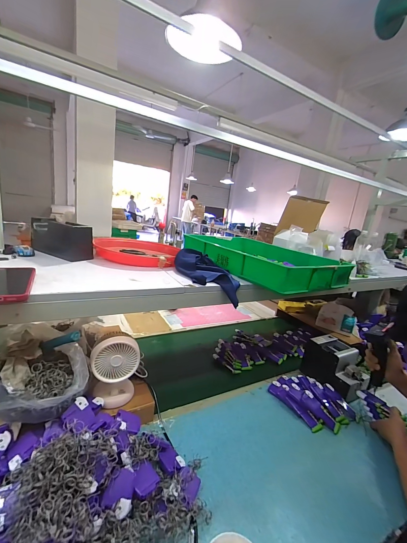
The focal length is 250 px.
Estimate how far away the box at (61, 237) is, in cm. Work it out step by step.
Edges: (30, 234), (93, 246)
Real size ~ 19.3 cm
Size in pixels = sqrt((93 - 30)**2 + (246 - 234)**2) = 64 px
Depth = focal length * real size / size in pixels = 250 * 19.3 / 64 = 75.4 cm
